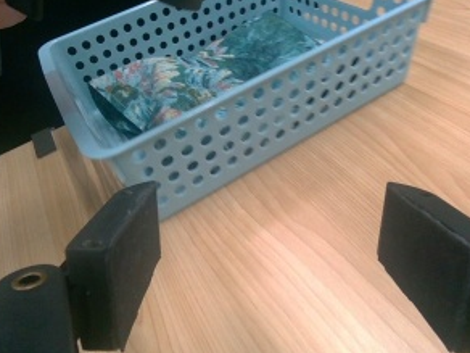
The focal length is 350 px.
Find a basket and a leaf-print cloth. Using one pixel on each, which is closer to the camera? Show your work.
Basket: pixel (190, 155), depth ≈ 23.9 cm
Leaf-print cloth: pixel (155, 87), depth ≈ 31.5 cm
Depths: 23.9 < 31.5
Closer to the camera: basket
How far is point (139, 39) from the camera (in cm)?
36.9
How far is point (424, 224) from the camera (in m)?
0.082
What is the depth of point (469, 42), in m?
0.357
